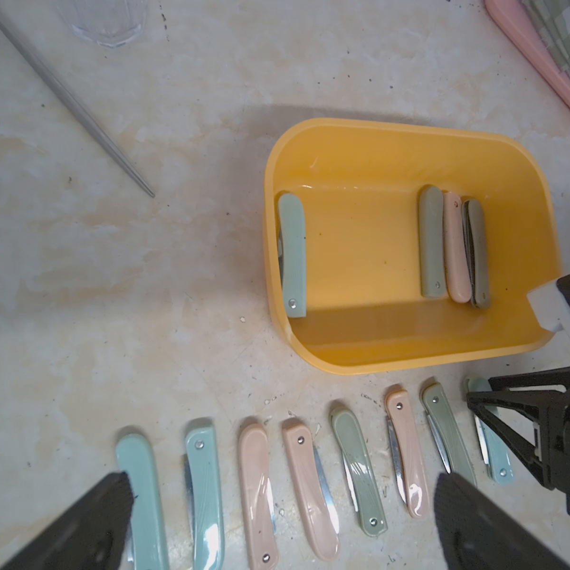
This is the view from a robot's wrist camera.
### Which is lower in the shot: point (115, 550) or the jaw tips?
In the shot, point (115, 550) appears lower than the jaw tips.

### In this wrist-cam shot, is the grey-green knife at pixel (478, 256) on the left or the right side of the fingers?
Pretty sure it's right.

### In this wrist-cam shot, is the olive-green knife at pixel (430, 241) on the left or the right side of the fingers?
Pretty sure it's right.

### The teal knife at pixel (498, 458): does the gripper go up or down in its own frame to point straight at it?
Move down.

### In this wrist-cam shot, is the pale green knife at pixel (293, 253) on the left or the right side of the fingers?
Pretty sure it's right.

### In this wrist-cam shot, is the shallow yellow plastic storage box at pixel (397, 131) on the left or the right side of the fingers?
Pretty sure it's right.

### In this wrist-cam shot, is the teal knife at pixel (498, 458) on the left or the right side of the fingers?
Pretty sure it's right.

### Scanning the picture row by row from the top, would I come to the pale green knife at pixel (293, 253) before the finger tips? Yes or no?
Yes.

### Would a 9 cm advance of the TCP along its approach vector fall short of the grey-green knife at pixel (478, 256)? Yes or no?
yes

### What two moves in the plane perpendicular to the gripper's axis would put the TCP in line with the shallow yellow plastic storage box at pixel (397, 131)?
Move 9.4 cm right and 8.2 cm up.

